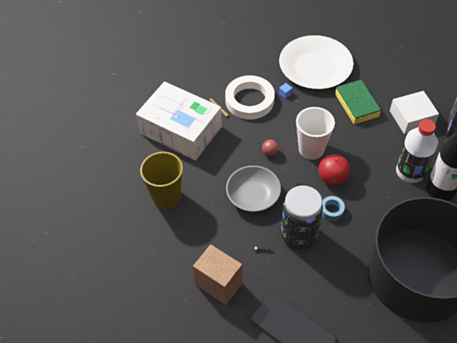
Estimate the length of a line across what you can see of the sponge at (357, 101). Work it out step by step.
Physical size ≈ 7.0 cm
Endpoints: (345, 109), (370, 93)
Size in pixels = √((370 − 345)² + (109 − 93)²) = 30 px
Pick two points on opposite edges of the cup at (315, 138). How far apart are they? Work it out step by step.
Physical size ≈ 11.0 cm
Endpoints: (315, 107), (315, 158)
Size in pixels = 158 − 107 = 51 px
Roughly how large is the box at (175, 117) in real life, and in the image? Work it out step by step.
Physical size ≈ 16.2 cm
Endpoints: (146, 103), (213, 136)
Size in pixels = √((213 − 146)² + (136 − 103)²) = 75 px
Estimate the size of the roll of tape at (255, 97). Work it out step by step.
Physical size ≈ 10.8 cm
Endpoints: (226, 97), (273, 97)
Size in pixels = 273 − 226 = 47 px
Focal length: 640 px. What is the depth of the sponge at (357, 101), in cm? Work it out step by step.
Distance from the camera = focal length × physical size / size in pixels = 640 × 7.0 / 30 = 149.3 cm
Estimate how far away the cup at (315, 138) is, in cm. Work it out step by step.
Distance from the camera = focal length × physical size / size in pixels = 640 × 11.0 / 51 = 138.0 cm
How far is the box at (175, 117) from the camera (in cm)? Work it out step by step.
Distance from the camera = focal length × physical size / size in pixels = 640 × 16.2 / 75 = 138.2 cm
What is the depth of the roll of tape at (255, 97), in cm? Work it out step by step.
Distance from the camera = focal length × physical size / size in pixels = 640 × 10.8 / 47 = 147.1 cm
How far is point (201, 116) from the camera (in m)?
1.368
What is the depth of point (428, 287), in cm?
120.2
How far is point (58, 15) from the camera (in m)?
1.662
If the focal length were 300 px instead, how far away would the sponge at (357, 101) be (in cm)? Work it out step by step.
Distance from the camera = focal length × physical size / size in pixels = 300 × 7.0 / 30 = 70.0 cm
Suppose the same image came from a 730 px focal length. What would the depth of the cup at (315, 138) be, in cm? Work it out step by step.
Distance from the camera = focal length × physical size / size in pixels = 730 × 11.0 / 51 = 157.5 cm
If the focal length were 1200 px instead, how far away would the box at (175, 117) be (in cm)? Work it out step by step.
Distance from the camera = focal length × physical size / size in pixels = 1200 × 16.2 / 75 = 259.2 cm
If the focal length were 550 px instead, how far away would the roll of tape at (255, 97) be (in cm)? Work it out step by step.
Distance from the camera = focal length × physical size / size in pixels = 550 × 10.8 / 47 = 126.4 cm
